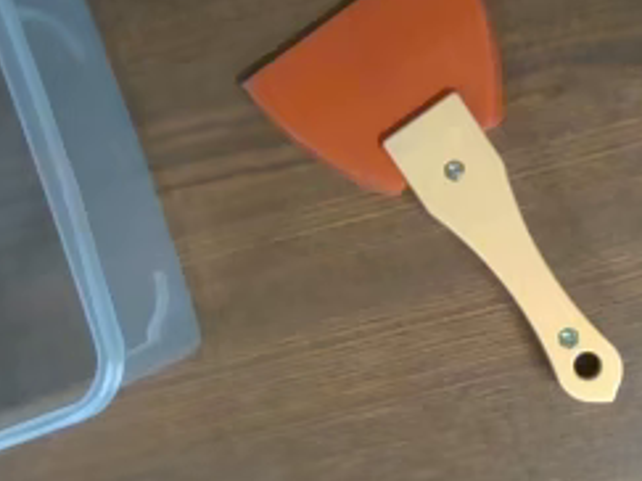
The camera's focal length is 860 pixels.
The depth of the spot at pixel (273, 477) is 353mm.
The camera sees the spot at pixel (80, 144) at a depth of 310mm.
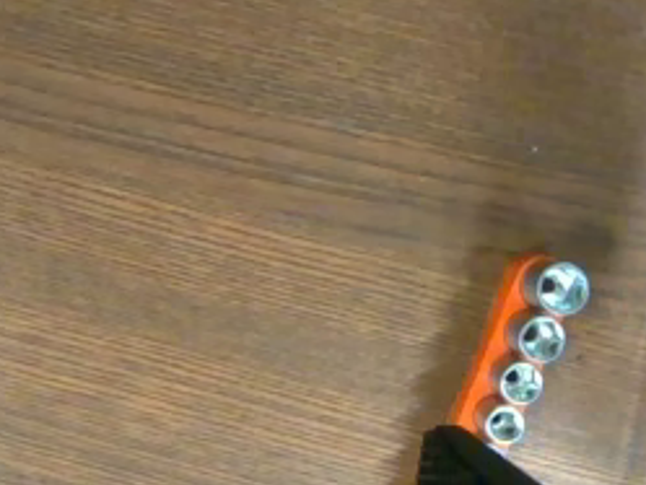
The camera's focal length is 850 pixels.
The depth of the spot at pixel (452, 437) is 95mm.
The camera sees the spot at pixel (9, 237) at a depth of 257mm.
